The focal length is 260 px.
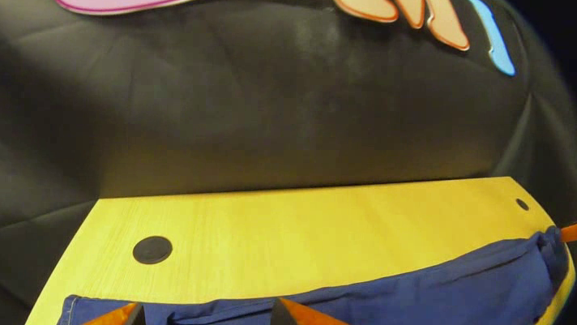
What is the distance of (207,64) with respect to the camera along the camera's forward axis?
11.74 inches

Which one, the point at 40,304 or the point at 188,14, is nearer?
the point at 40,304

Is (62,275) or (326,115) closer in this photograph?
(62,275)

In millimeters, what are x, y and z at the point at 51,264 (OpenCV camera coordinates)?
(-436, 212, 297)

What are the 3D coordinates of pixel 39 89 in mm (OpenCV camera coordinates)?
(-326, -140, 224)

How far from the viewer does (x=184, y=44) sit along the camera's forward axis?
0.909ft

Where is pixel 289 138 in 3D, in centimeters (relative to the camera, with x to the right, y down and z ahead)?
(0.3, -4.1, 38.4)

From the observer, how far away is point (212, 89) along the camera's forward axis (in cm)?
31.6

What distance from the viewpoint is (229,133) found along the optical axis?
35.6cm

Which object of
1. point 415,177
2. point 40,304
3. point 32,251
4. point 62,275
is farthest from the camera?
point 415,177

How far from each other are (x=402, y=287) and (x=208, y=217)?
28.4 cm

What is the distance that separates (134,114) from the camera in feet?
0.985

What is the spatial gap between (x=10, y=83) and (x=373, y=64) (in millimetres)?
533

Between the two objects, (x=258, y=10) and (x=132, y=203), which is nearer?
(x=258, y=10)

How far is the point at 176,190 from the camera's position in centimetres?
38.8

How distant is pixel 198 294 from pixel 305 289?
117mm

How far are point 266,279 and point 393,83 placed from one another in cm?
36.4

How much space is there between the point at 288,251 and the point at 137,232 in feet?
0.691

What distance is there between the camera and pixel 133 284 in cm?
21.8

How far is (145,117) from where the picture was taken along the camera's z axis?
307mm

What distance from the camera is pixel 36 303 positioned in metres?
0.142

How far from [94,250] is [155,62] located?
298 millimetres

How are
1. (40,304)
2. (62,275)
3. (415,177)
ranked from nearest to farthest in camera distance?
(40,304) < (62,275) < (415,177)
